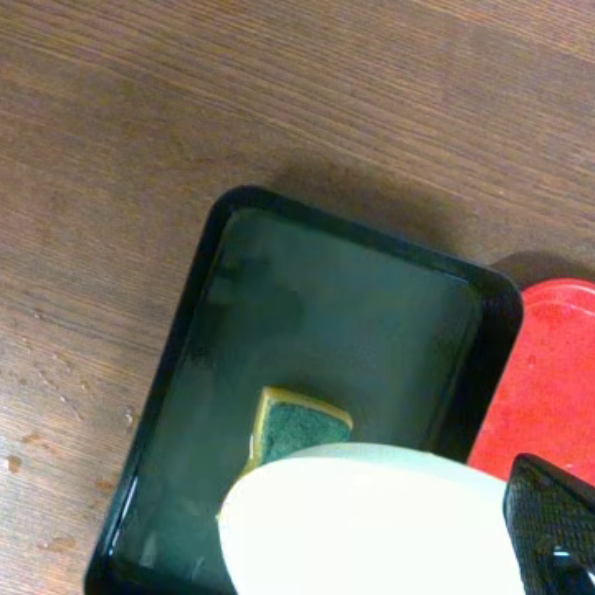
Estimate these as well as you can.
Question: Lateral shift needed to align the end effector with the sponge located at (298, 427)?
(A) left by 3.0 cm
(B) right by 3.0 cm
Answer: B

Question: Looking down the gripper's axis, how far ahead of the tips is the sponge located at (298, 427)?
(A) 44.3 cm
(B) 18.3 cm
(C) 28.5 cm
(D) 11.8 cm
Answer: B

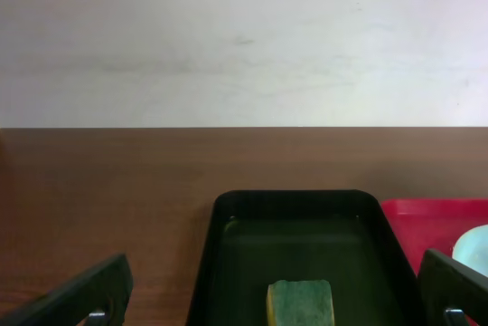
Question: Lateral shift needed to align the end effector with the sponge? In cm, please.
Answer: right by 1.8 cm

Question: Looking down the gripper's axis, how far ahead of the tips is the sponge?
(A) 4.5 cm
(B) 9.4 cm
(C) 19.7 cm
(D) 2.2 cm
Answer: B

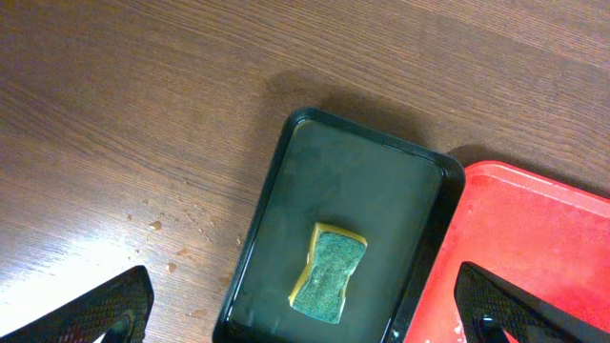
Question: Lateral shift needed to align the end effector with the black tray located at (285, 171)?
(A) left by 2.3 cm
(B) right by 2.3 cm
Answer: A

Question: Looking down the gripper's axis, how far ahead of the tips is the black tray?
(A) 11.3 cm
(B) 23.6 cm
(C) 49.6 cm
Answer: B

